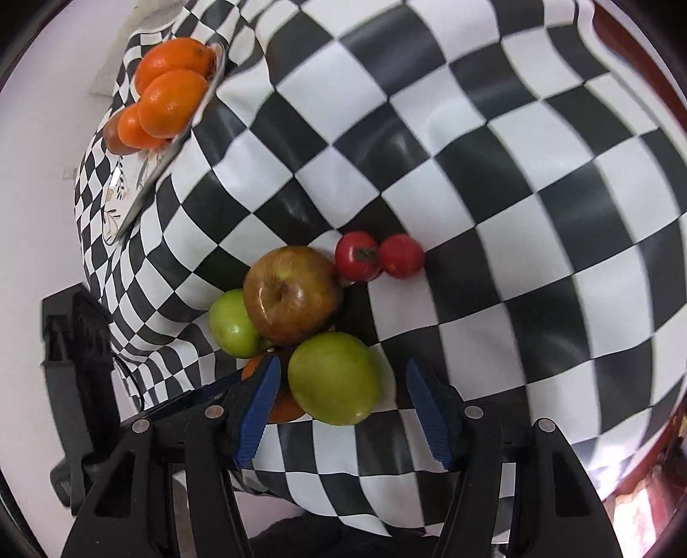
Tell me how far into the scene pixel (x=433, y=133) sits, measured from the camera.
10.6 cm
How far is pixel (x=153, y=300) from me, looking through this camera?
20.4 cm
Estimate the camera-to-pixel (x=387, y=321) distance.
14.4 cm
